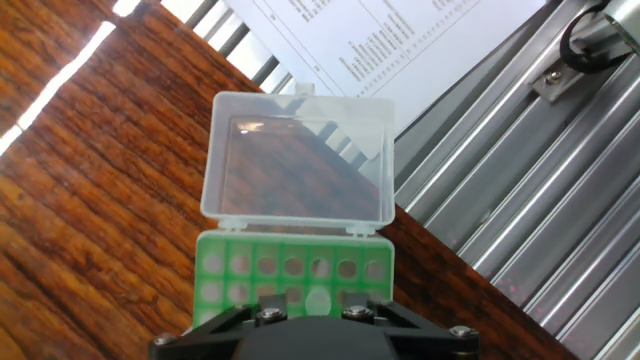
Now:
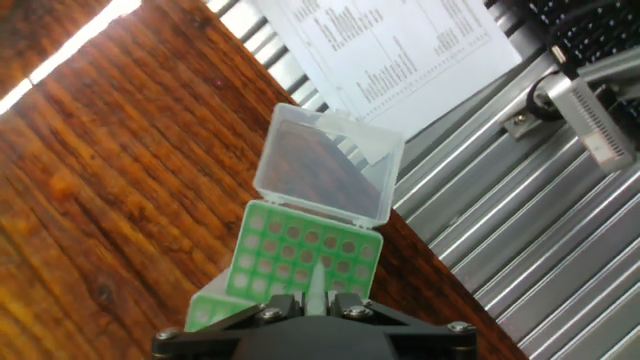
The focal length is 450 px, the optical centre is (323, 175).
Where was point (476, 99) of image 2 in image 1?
[493, 59]
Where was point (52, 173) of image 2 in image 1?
out of view
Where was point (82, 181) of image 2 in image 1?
[11, 229]
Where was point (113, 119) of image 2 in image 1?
[41, 146]
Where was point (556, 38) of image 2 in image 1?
out of view
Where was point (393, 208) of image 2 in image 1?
[406, 211]
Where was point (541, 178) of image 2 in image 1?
[591, 148]
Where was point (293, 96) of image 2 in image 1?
[262, 86]
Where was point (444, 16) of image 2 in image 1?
out of view
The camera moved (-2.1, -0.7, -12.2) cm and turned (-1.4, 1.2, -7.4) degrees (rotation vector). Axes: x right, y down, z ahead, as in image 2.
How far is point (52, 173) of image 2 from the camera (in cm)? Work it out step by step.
Match in image 1: out of view, so can't triangulate
Estimated depth: about 55.8 cm
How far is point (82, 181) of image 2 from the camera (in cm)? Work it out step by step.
Match in image 1: (11, 229)
Lens distortion: small
Without the rotation = (11, 229) rotated by (1.4, -1.2, 7.4) degrees = (-6, 177)
Shift in x = -6 - 82 = -88 px
Pixels from centre = -6 - 323 = -329 px
Depth = (focal length * move right - pixels from centre * move ahead) / shift = (450 * (-2.1) - (-329) * (-12.2)) / (-88) = (-945 - 4013.8) / (-88) = -4958.8 / (-88) = 56.4 cm
